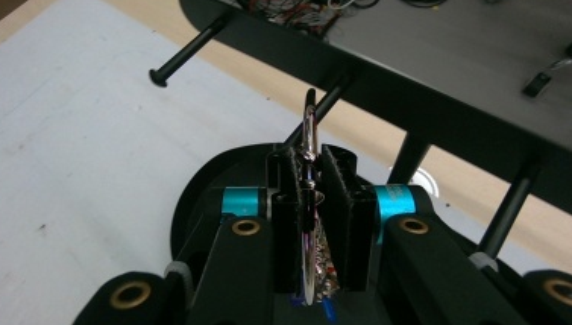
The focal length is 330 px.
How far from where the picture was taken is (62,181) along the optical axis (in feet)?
1.113

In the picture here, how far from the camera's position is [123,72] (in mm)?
398

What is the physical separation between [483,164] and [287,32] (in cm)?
8.5

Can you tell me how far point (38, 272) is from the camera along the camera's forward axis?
29.8 centimetres

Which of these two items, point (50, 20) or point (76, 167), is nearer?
point (76, 167)

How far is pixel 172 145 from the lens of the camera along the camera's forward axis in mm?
342

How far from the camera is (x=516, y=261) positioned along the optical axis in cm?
26.9

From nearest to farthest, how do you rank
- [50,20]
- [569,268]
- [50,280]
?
1. [569,268]
2. [50,280]
3. [50,20]

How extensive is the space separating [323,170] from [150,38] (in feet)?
1.295

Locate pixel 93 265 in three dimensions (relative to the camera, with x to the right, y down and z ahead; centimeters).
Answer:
(-17.7, 9.4, 29.5)

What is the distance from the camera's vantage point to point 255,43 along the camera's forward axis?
14.4 cm

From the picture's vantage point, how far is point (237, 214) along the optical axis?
0.278ft

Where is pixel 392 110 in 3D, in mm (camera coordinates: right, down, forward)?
(39, -19, 124)

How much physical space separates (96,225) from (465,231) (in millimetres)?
337

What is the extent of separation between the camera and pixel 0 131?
15.03 inches

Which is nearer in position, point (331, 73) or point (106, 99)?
point (331, 73)

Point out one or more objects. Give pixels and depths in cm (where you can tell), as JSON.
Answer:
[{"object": "metal ring", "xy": [310, 132]}, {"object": "black rack", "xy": [408, 94], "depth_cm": 11.4}]
